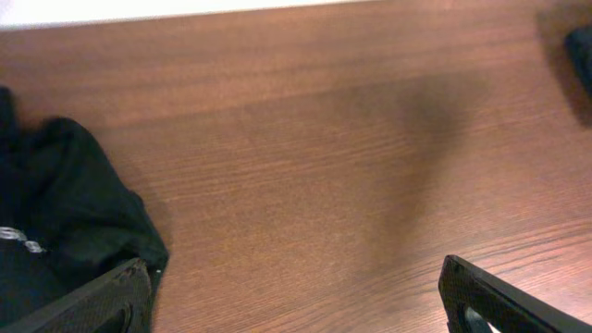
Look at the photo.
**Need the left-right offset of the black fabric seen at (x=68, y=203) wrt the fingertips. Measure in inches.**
8.2 in to the left, more or less.

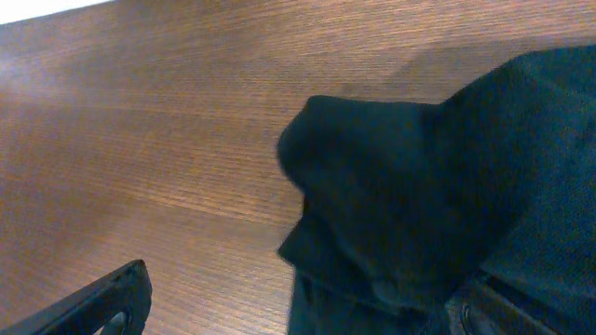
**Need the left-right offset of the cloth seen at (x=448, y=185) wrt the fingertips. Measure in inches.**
2.4 in to the right, more or less.

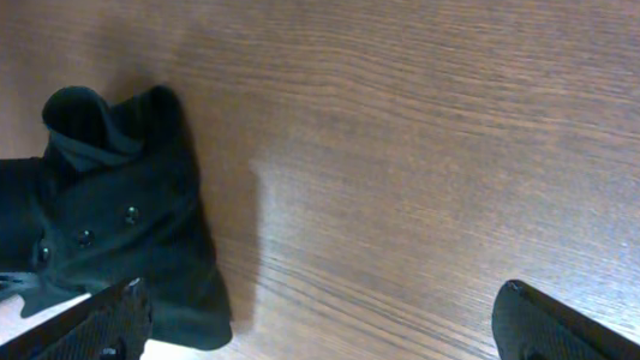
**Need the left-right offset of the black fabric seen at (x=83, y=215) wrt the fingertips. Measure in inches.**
7.0 in to the left, more or less.

